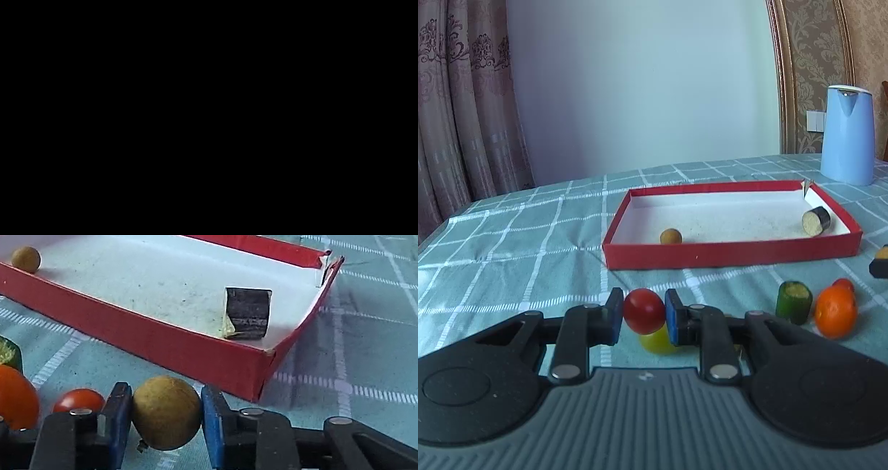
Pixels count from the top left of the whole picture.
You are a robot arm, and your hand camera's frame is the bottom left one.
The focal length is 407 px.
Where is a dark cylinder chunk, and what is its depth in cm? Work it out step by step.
Location: (247, 313)
Edges: (225, 312), (268, 316)
Span in the image = sqrt((268 - 225)**2 + (316 - 312)**2) = 43 px
True span ~ 3.0 cm
Distance from the camera = focal length * true span / span in the image = 407 * 3.0 / 43 = 28.4 cm
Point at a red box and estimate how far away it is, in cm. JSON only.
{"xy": [110, 309], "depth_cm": 25.0}
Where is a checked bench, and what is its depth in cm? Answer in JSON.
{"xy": [414, 369], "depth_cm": 25.4}
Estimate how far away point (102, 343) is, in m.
0.273
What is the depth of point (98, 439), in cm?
9.3
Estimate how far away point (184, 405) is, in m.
0.128
